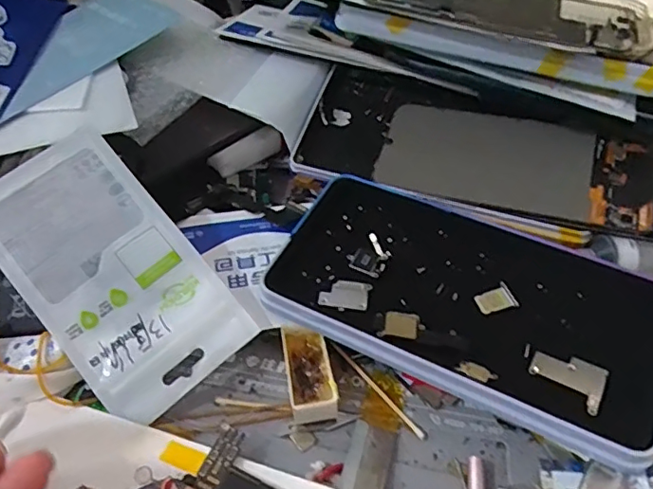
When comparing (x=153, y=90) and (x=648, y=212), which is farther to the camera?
(x=153, y=90)

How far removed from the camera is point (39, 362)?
0.260 m

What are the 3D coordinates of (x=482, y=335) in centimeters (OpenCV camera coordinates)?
(7.5, 4.4, 26.8)

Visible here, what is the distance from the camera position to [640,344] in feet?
0.854

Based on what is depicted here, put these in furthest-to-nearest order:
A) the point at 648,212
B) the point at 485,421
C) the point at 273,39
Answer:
the point at 273,39
the point at 648,212
the point at 485,421

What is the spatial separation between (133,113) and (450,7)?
0.192m

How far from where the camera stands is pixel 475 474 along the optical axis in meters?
0.253

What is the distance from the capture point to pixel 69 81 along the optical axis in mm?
331

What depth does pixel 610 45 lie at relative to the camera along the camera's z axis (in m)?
0.293

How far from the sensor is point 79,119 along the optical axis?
0.303 meters

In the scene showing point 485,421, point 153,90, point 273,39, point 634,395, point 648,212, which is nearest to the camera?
point 634,395

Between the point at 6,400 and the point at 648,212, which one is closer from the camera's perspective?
the point at 6,400

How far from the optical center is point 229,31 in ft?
1.297

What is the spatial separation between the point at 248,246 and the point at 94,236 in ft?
0.270

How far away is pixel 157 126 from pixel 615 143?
27.2cm

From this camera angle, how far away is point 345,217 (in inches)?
12.40

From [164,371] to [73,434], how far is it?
0.049m

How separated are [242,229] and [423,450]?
0.503 feet

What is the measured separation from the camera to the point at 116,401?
0.256 m

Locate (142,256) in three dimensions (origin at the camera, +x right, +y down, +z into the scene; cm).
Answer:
(-9.3, 0.6, 27.3)

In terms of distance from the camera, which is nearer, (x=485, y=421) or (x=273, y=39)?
(x=485, y=421)

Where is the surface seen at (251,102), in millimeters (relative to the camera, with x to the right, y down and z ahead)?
(-49, -93, 357)

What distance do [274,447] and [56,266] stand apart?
14.0 centimetres
